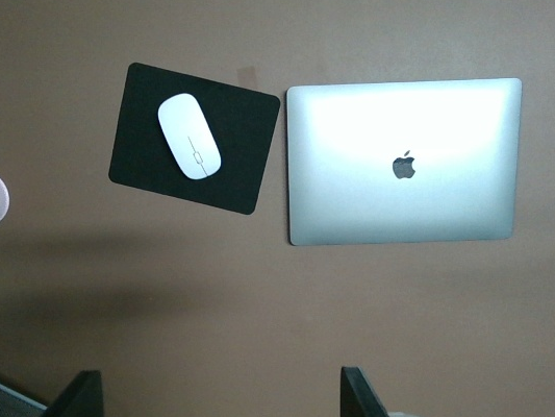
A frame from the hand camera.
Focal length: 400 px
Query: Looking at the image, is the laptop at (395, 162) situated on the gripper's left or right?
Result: Right
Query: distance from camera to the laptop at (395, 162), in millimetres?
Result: 533 millimeters
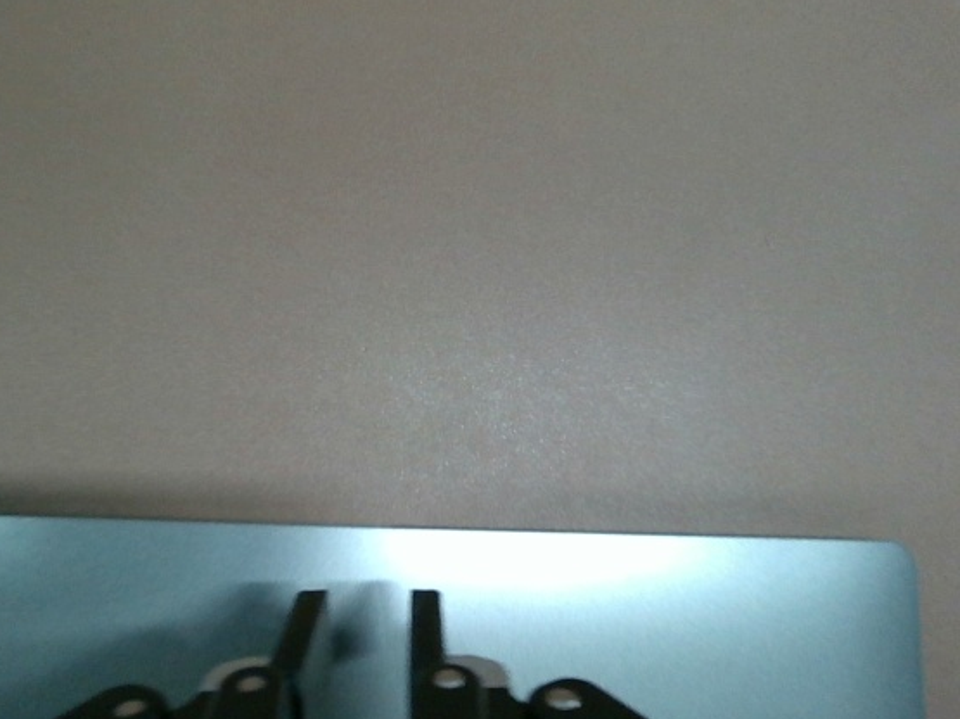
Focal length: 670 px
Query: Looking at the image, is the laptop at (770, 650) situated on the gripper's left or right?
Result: Right
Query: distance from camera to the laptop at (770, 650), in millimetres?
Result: 214 millimeters
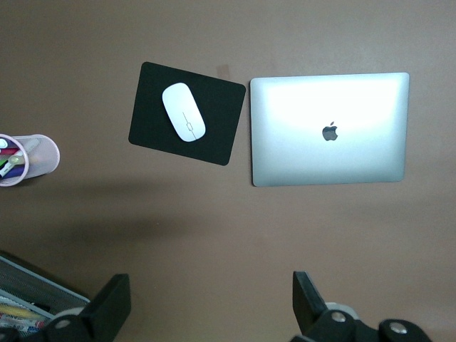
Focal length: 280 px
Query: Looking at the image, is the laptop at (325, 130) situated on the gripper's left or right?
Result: Right
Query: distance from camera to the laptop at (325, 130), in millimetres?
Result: 536 millimeters
